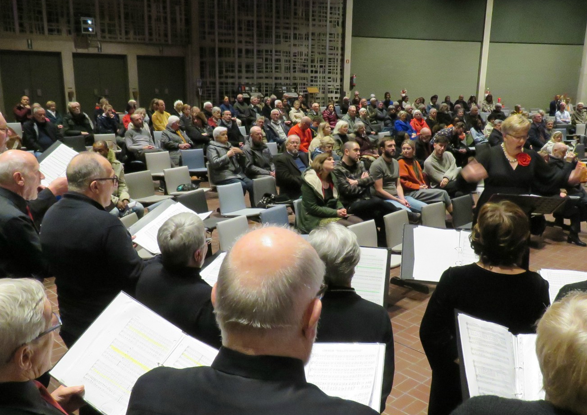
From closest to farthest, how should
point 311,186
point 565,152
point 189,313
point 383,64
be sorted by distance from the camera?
1. point 189,313
2. point 311,186
3. point 565,152
4. point 383,64

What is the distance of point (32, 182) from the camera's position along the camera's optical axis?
124 inches

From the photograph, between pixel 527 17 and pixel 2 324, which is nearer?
pixel 2 324

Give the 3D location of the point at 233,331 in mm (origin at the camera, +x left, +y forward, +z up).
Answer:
(128, 1181, -269)

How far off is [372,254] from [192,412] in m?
2.79

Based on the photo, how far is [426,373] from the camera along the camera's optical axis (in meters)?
4.13

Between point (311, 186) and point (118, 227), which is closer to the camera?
point (118, 227)

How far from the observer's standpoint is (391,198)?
6.80 metres

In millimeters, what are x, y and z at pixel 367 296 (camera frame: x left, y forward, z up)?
(-493, 3616, -588)

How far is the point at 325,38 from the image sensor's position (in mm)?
19397

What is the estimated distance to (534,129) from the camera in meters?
11.7

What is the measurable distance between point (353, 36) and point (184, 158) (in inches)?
513

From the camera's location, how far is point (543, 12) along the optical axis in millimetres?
21037

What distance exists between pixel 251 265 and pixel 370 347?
3.48ft

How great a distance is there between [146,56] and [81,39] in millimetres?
1884

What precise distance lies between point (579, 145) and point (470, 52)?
10.4m

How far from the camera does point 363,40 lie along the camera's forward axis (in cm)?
2043

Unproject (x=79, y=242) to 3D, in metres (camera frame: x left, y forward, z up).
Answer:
(1.08, 2.81, -0.18)

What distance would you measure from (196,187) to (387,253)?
4.93m

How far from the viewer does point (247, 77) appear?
58.3 feet

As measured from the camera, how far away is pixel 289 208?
832 centimetres

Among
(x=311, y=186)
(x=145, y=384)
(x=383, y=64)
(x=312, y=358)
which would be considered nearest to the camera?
(x=145, y=384)
